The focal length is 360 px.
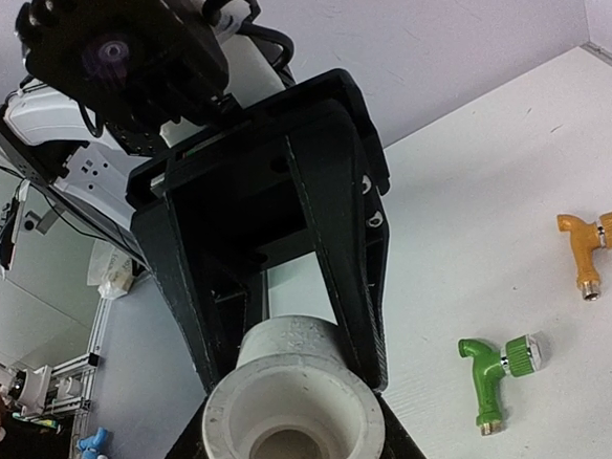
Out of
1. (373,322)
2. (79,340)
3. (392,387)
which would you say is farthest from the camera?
(79,340)

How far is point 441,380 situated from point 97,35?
40.0cm

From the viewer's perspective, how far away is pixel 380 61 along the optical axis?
527 mm

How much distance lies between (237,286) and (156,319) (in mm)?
640

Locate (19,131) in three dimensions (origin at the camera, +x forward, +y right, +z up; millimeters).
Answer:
(287, -301, 105)

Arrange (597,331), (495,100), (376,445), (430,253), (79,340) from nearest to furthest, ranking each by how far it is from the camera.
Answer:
(376,445) → (597,331) → (430,253) → (495,100) → (79,340)

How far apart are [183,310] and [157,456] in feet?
1.800

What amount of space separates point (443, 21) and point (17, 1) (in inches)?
26.60

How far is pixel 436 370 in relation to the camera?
0.357 meters

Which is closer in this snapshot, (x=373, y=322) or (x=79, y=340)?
(x=373, y=322)

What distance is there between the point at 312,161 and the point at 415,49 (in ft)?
1.692

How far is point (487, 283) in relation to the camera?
380 mm

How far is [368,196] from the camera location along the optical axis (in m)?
0.128

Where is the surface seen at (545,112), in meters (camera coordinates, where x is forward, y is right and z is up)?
(0.456, 0.372, 0.180)

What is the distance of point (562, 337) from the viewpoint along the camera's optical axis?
0.295 metres

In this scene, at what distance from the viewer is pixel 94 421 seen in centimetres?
61.6

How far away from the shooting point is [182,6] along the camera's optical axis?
0.239 ft

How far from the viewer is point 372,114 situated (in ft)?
1.943

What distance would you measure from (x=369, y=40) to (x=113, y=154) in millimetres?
406

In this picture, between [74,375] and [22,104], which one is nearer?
[22,104]

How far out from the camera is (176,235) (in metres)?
0.117

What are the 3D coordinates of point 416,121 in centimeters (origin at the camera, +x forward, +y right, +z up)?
(60.4, 19.7, 19.2)

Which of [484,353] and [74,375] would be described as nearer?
[484,353]
